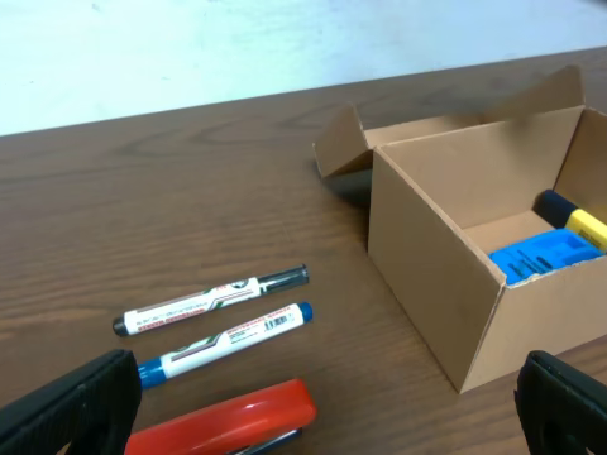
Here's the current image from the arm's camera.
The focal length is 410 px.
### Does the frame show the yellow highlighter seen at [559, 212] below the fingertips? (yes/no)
no

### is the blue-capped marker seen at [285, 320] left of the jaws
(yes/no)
yes

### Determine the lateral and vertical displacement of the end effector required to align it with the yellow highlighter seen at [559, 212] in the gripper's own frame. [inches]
8.0 inches right and 2.8 inches down

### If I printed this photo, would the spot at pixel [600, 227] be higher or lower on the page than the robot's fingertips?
higher

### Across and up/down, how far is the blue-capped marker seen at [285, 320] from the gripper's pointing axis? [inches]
1.0 inches left and 4.1 inches down

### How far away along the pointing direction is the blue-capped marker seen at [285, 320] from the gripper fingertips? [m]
approx. 0.150 metres

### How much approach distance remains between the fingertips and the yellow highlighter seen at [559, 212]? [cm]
approx. 25.2 centimetres

